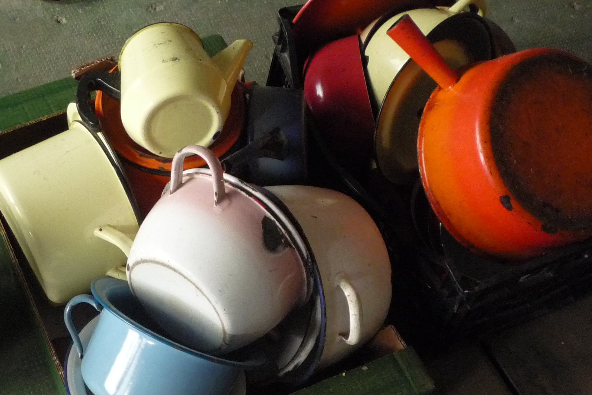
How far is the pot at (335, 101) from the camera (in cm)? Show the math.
Opposite edges: (332, 41), (356, 168)
Physical size ≈ 18.3 cm
Size in pixels = √((356 - 332)² + (168 - 41)²) = 129 px
Focal length ≈ 930 px
Depth = focal length × physical size / size in pixels = 930 × 18.3 / 129 = 131.9 cm
